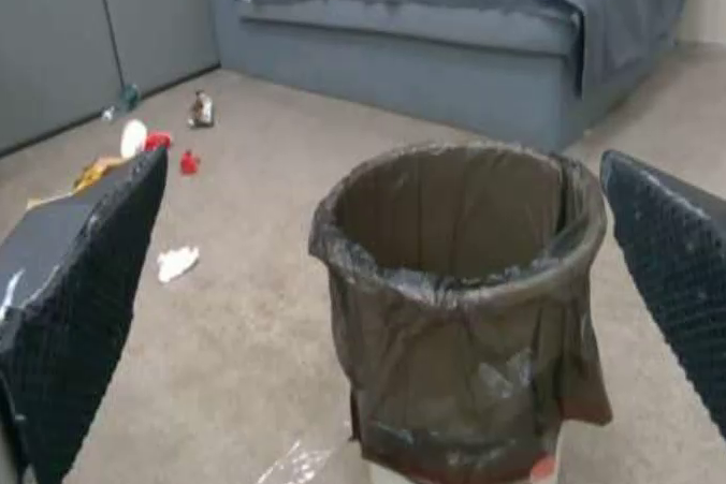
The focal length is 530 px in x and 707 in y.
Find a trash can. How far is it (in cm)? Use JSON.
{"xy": [459, 249], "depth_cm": 62.6}
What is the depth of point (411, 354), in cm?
40.9
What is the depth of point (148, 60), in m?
1.992
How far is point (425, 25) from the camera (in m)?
1.288
